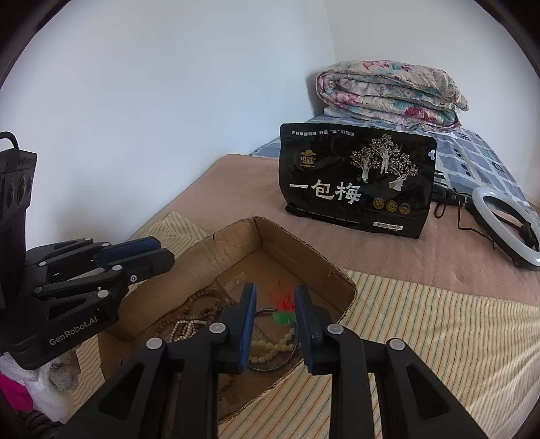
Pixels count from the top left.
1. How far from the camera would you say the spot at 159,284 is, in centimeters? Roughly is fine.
22
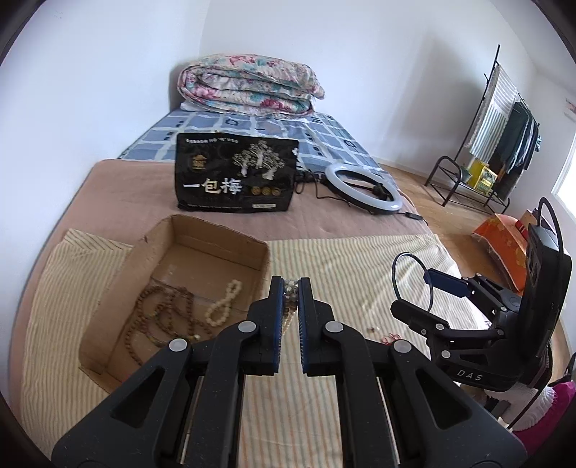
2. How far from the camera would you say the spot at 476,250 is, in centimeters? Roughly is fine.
123
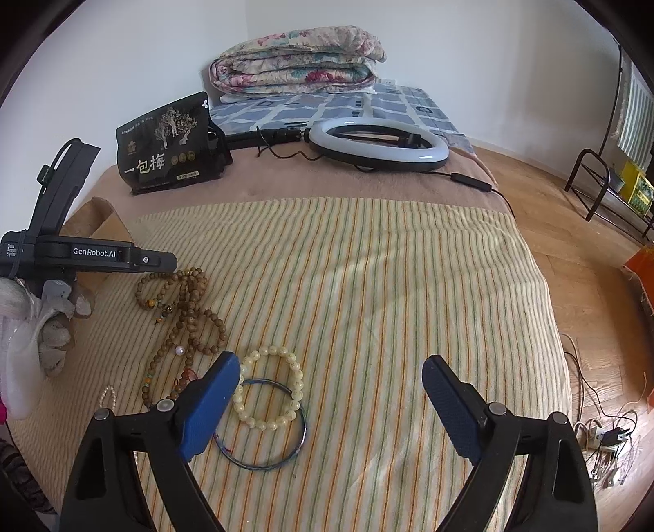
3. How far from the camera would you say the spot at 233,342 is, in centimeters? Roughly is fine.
19
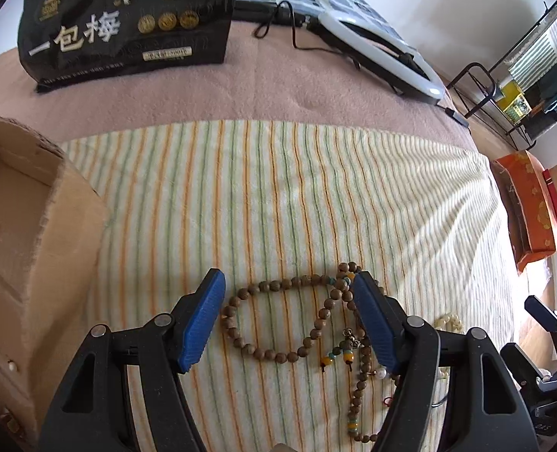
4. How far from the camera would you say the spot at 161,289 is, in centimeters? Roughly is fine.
12
